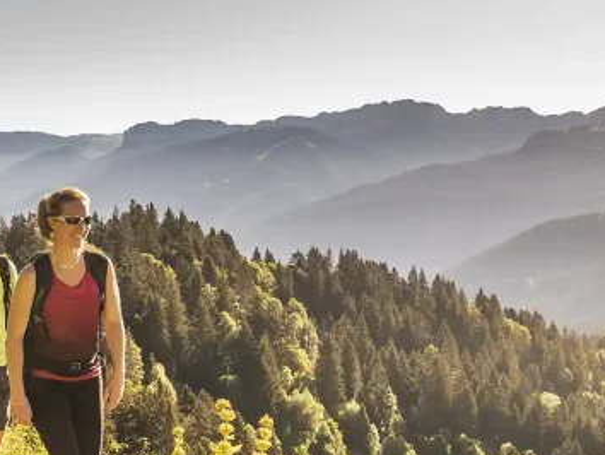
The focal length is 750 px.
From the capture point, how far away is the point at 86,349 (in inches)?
295

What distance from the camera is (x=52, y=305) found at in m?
7.30

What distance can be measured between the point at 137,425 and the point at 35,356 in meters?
43.4

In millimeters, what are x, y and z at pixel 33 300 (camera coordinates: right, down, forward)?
(-2495, 672, 7270)

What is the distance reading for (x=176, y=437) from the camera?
10504mm

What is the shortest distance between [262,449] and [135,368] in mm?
67251

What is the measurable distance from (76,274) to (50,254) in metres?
0.31

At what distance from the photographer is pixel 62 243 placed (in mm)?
7386

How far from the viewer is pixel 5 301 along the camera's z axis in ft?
30.7

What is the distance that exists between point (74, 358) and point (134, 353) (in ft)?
228

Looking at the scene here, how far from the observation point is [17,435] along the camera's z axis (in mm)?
14503

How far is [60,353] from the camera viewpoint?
7387 mm

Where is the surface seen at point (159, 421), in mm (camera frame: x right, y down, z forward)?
(-9137, 12530, 50011)

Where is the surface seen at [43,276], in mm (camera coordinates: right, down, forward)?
(-2407, 450, 7274)

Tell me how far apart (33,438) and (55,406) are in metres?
8.21

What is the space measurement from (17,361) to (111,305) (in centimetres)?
97

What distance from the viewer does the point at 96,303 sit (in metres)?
7.53

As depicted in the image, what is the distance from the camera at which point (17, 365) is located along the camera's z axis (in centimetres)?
728
